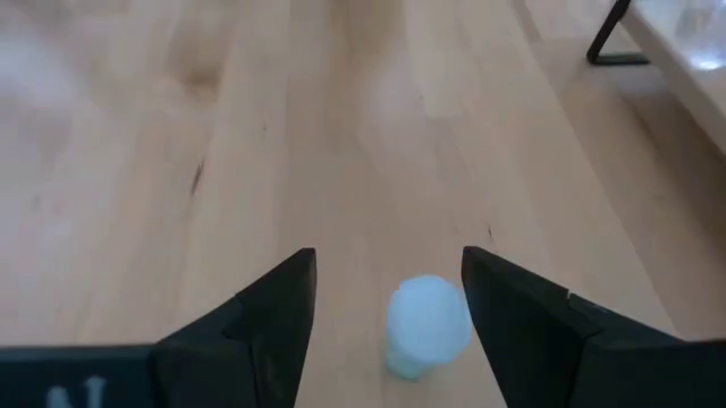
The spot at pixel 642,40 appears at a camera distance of 22.9 centimetres.
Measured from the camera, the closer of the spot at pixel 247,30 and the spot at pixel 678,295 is the spot at pixel 678,295.
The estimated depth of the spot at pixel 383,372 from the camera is 16.0 centimetres.
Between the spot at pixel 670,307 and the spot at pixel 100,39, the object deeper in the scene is the spot at pixel 100,39.
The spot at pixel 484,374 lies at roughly 15.9 centimetres from the camera.
